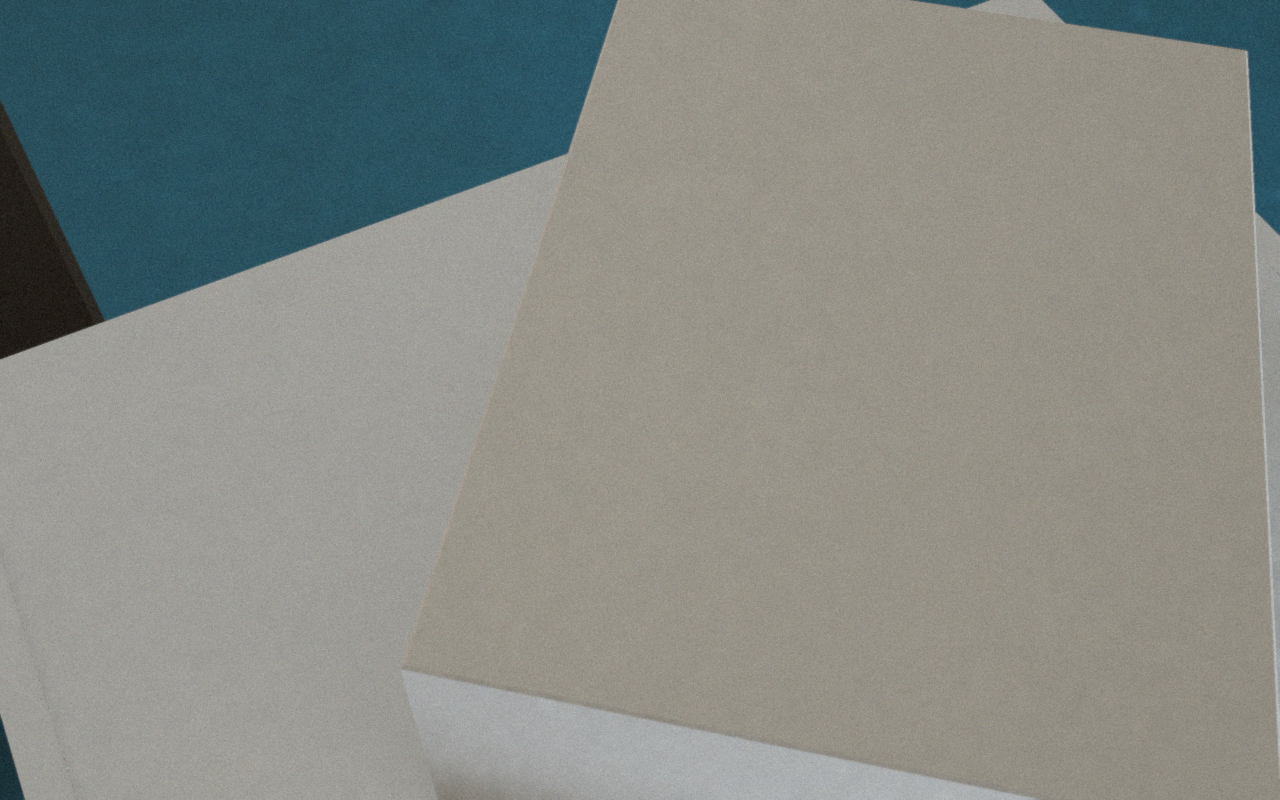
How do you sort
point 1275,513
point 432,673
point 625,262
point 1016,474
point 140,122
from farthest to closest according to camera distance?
point 140,122 > point 1275,513 > point 625,262 > point 1016,474 > point 432,673

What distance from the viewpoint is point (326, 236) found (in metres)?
2.284

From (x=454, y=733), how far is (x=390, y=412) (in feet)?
0.426

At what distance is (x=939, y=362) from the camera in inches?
12.81

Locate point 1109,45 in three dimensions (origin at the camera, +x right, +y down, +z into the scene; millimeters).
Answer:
(126, -95, 386)

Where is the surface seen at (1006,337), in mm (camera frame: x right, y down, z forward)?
(84, -14, 330)

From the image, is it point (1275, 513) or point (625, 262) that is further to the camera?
point (1275, 513)

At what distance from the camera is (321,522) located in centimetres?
39.1

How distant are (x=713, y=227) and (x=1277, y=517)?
0.182 m

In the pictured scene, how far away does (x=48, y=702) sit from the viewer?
0.360m

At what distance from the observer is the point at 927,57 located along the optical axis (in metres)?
0.382

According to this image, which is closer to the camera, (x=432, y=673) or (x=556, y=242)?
(x=432, y=673)

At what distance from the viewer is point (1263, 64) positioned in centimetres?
254.9

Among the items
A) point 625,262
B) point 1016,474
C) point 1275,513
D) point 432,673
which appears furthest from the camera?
point 1275,513

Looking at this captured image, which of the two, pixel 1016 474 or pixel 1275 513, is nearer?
pixel 1016 474

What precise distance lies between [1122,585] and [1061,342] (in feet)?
0.204

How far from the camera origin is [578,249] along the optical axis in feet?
1.124

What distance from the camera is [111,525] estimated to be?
1.277 ft

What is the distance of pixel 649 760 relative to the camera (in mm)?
294

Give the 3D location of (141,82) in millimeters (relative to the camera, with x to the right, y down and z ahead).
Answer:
(-858, -547, 2473)

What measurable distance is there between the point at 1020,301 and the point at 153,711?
23.5 cm

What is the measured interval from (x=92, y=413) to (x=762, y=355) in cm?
20.3

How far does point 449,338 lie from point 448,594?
149 millimetres
